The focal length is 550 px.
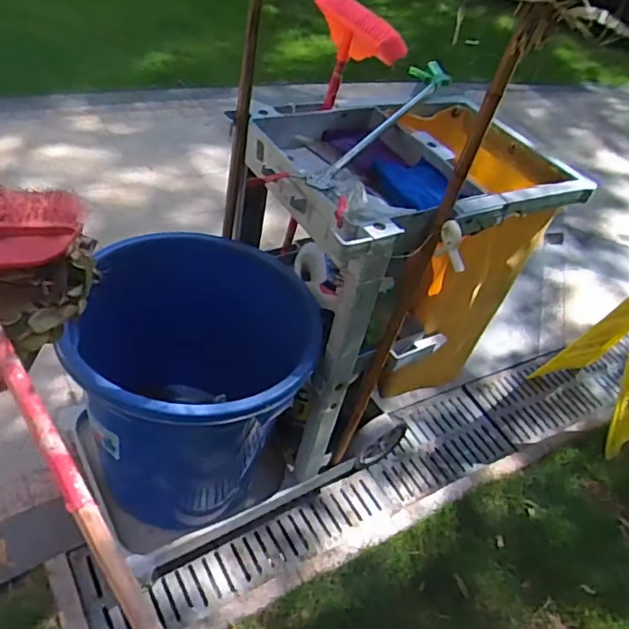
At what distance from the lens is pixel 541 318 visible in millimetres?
2228

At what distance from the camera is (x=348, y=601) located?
1.328 meters

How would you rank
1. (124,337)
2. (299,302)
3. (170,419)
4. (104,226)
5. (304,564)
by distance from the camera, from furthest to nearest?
(104,226) → (304,564) → (124,337) → (299,302) → (170,419)

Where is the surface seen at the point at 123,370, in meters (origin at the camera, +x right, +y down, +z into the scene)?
(-0.451, 0.132, 1.301)

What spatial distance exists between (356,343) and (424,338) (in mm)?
317

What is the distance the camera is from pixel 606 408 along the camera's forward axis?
6.133 feet

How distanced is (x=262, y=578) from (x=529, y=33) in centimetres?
128.8

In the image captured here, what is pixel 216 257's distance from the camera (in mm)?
1211

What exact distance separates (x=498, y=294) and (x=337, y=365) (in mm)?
504

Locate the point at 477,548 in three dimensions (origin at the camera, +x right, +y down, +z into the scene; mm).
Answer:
(432, 618, 1457)

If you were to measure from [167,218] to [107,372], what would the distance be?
46.52 inches

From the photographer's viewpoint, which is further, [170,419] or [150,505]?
[150,505]

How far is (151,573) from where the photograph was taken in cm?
128.5

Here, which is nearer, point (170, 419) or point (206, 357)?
point (170, 419)

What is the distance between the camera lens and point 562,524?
1536 mm

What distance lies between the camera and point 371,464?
1651mm

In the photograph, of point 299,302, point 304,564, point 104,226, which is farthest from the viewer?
point 104,226

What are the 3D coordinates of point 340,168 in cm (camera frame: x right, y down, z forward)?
(4.8, -26.6, 100.7)

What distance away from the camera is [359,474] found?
1627 mm

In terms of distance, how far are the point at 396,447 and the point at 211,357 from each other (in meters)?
0.711

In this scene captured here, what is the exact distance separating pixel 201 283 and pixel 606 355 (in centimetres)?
157.5

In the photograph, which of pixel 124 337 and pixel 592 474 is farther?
pixel 592 474

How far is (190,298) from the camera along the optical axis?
4.103ft
